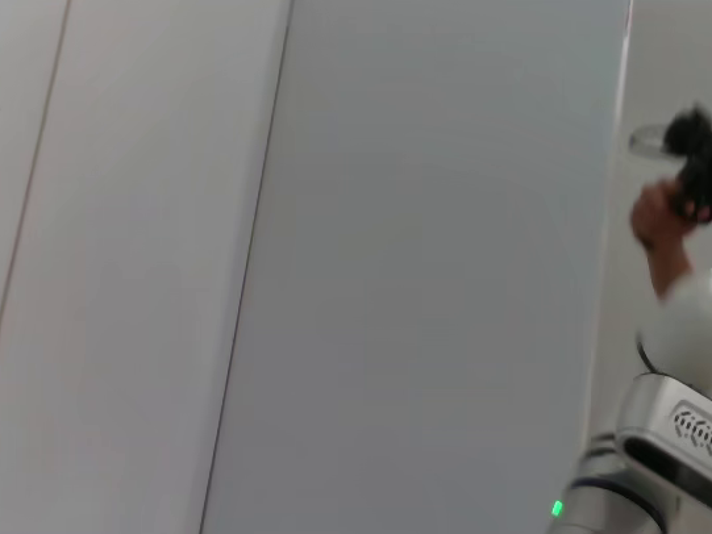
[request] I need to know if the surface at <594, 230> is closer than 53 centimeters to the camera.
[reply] no
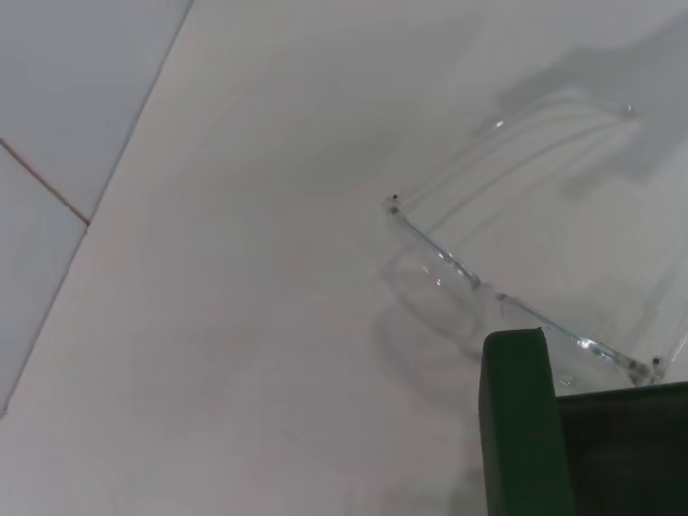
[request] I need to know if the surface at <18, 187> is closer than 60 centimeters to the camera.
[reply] yes
